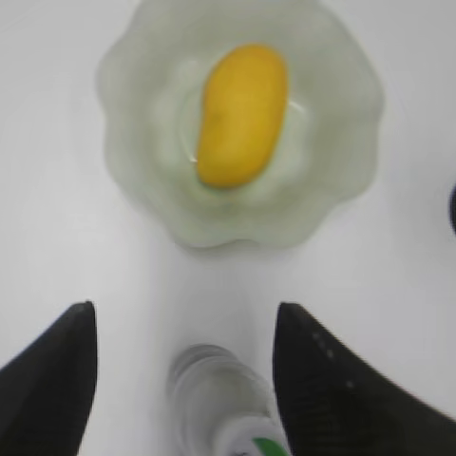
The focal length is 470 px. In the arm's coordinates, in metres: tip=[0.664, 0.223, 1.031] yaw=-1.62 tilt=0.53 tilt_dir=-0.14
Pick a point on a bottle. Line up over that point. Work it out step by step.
Bottle: at (222, 403)
Going straight down, the gripper lands at: (161, 307)
Error right in the picture ≈ 0.026 m
Error up in the picture ≈ -0.038 m
Picture right, in the arm's axes = (cos(yaw), sin(yaw)) = (cos(-1.62), sin(-1.62)) = (-0.049, -0.999)
Picture up, in the arm's axes = (-sin(yaw), cos(yaw)) = (0.999, -0.049)
Move = error right × picture right + error up × picture up = 0.026 × (-0.049, -0.999) + (-0.038) × (0.999, -0.049) = (-0.039, -0.024) m
Goal = tip + move = (0.664, 0.223) + (-0.039, -0.024) = (0.625, 0.199) m
Length of the move = √((-0.039)² + (-0.024)²) = 0.046 m
Lined up before moving (within 0.02 m)? 0.046 ≥ 0.02, so no
